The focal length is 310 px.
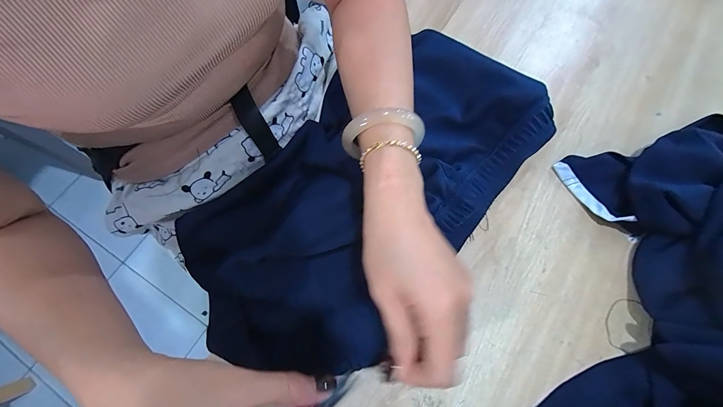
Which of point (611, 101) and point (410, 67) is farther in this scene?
point (611, 101)

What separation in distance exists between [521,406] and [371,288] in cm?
18.8

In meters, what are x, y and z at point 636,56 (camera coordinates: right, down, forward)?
(0.355, -0.189, 0.398)

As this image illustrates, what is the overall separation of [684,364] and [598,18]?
0.427m

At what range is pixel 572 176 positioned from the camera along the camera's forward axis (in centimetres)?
33.7

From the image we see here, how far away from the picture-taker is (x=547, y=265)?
0.314 m

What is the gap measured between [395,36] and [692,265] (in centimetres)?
32.8

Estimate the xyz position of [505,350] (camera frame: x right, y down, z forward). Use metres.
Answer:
(0.135, 0.137, 0.290)

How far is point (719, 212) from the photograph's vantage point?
0.272 metres

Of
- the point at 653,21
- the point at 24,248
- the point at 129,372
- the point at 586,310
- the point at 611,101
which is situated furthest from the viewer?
the point at 653,21

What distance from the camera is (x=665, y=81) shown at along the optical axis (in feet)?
1.269

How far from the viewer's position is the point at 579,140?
0.360 metres

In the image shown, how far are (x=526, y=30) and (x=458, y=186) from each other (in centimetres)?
27.3

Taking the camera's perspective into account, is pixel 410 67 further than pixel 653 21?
No

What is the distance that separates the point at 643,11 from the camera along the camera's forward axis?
423 mm

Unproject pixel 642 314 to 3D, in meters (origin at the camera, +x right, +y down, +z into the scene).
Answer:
(0.268, 0.106, 0.294)

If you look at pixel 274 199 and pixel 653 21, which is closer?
pixel 274 199

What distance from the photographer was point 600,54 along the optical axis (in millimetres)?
404

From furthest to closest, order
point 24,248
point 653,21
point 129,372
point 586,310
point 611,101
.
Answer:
point 653,21, point 611,101, point 586,310, point 24,248, point 129,372

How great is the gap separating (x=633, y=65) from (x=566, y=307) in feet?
1.071

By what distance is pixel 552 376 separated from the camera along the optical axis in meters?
0.280

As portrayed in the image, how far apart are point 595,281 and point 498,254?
0.095 metres

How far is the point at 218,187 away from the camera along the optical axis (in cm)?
34.3
